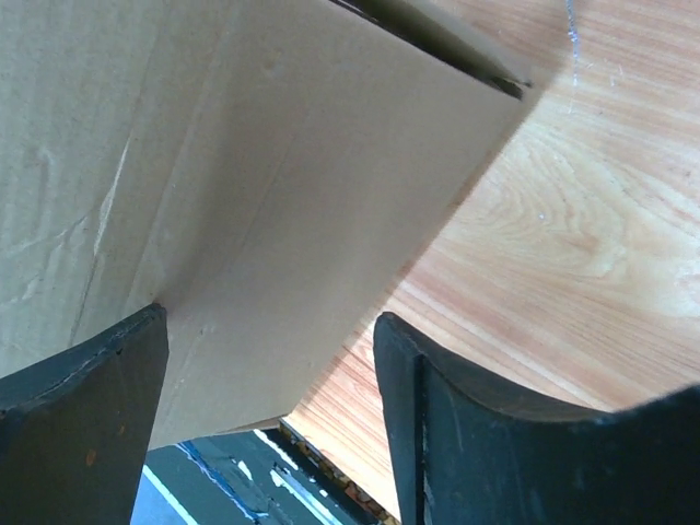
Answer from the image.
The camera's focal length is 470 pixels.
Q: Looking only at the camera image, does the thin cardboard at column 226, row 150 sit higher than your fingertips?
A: yes
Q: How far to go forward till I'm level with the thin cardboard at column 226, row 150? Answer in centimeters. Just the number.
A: 2.2
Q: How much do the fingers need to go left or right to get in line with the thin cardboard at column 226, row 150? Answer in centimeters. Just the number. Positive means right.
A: -1.1
